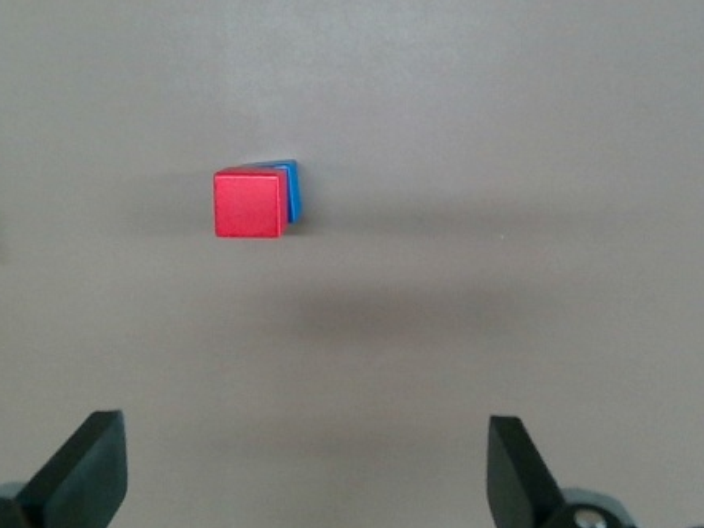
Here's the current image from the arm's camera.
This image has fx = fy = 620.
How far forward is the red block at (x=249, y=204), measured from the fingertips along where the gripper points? approx. 299 mm
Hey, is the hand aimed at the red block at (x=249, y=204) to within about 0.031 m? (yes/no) no
